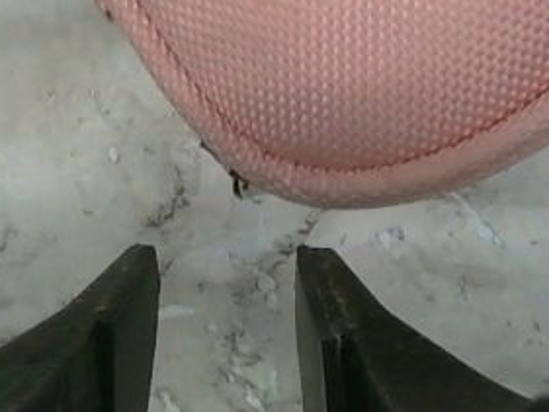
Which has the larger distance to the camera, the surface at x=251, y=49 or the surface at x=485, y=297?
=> The surface at x=485, y=297.
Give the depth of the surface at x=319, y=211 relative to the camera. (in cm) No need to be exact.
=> Approximately 20 cm.
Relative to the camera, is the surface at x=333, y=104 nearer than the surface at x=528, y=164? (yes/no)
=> Yes.
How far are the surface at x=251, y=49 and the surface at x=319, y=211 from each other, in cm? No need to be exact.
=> Approximately 10 cm.
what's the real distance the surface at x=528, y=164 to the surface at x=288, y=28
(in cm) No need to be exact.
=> Approximately 11 cm.
